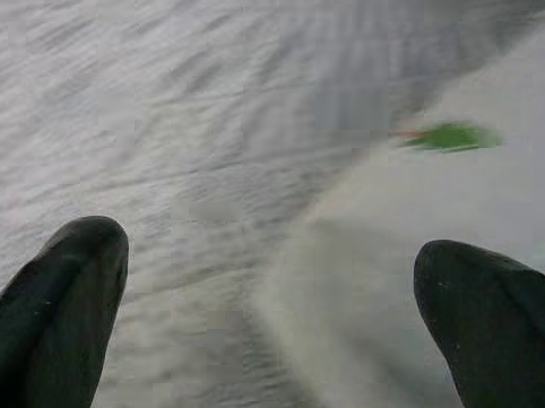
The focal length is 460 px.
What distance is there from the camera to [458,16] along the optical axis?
0.754 m

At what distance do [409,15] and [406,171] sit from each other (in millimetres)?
555

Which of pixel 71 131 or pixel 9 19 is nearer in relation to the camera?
pixel 71 131

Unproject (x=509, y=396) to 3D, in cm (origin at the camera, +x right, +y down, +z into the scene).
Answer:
(3.7, 3.0, 7.3)

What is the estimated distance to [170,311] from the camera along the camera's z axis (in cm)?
27.3

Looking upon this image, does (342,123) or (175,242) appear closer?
(175,242)

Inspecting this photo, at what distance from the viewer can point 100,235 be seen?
0.286 feet

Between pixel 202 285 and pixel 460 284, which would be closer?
pixel 460 284

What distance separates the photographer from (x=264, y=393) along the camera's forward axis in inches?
9.81

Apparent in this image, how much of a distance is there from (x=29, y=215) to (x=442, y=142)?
26.5cm

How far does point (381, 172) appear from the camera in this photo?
0.259 metres

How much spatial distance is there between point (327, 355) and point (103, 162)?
226mm

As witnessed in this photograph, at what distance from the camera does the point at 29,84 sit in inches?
16.05

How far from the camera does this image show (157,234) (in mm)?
313

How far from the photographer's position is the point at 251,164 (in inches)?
15.22

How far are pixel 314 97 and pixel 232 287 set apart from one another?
0.858ft

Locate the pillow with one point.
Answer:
(492, 200)

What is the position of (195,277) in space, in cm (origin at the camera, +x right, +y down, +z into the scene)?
(-5.0, 4.8, 29.4)
